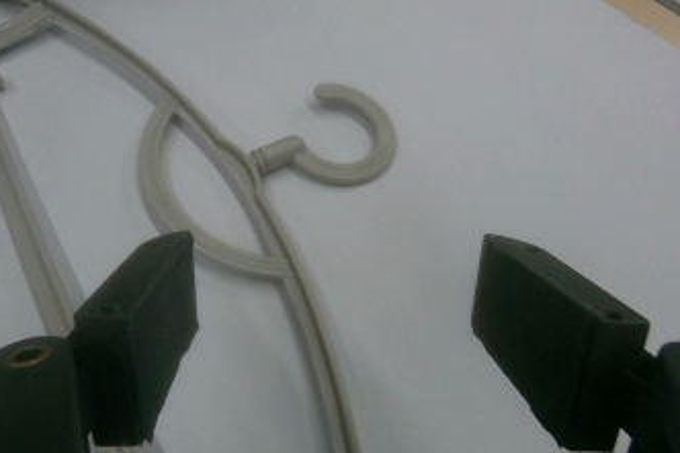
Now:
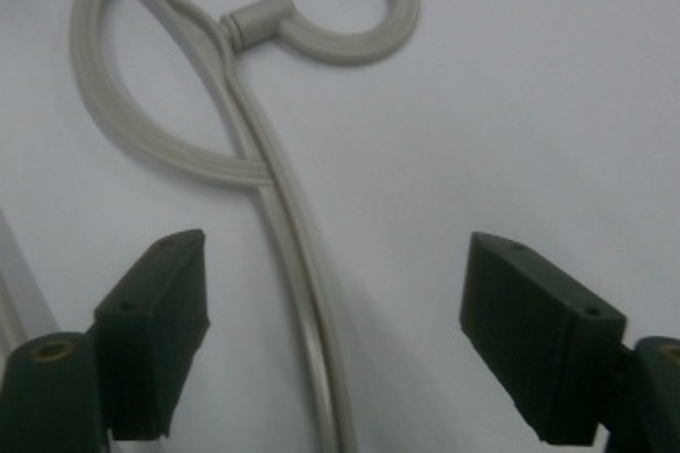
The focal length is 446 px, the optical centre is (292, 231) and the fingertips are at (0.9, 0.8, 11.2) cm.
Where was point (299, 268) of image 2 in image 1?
[316, 338]
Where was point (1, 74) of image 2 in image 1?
[84, 188]
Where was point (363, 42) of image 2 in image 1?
[356, 168]
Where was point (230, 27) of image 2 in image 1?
[258, 158]
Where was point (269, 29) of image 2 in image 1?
[286, 159]
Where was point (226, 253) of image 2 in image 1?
[258, 328]
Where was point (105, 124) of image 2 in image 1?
[163, 227]
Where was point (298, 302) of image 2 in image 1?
[315, 366]
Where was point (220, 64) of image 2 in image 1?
[250, 185]
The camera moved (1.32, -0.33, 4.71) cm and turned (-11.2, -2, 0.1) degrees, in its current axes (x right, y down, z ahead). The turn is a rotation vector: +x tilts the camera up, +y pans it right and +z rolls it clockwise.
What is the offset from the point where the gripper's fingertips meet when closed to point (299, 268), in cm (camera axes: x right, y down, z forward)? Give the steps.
Match in image 1: (316, 338)
Lens distortion: small
Without the rotation = (316, 338) rotated by (11.2, 2, -0.1) degrees = (331, 249)
Parallax in x = 331 - 299 = 32 px
Pixels from centre = 331 - 292 = 39 px
Depth = (focal length * move right - pixels from centre * move ahead) / parallax = (446 * 1.32 - 39 * 4.71) / 32 = (588.72 - 183.69) / 32 = 405.03 / 32 = 12.7 cm
Right of the camera = (x - centre x) * depth / focal length = (299 - 292) * 12.7 / 446 = 0.2 cm
Down from the camera = (y - centre y) * depth / focal length = (268 - 231) * 12.7 / 446 = 1.1 cm
Offset = (right, down, depth) - fingertips = (0.2, 1.1, 12.7) - (0.9, 0.8, 11.2) = (-0.7, 0.3, 1.5) cm
If I closed now, would that point be between the fingertips? maybe
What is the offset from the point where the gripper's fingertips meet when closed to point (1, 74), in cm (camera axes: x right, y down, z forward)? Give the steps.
Match in image 1: (84, 188)
Lens distortion: small
Without the rotation = (84, 188) rotated by (11.2, 2, -0.1) degrees = (95, 99)
Parallax in x = 95 - 1 = 94 px
Pixels from centre = 95 - 292 = -197 px
Depth = (focal length * move right - pixels from centre * move ahead) / parallax = (446 * 1.32 - (-197) * 4.71) / 94 = (588.72 - (-927.87)) / 94 = 1516.59 / 94 = 16.1 cm
Right of the camera: about -10.6 cm
Down from the camera: about -5.8 cm
Offset = (right, down, depth) - fingertips = (-10.6, -5.8, 16.1) - (0.9, 0.8, 11.2) = (-11.5, -6.6, 4.9) cm
If I closed now, would that point be between the fingertips? no
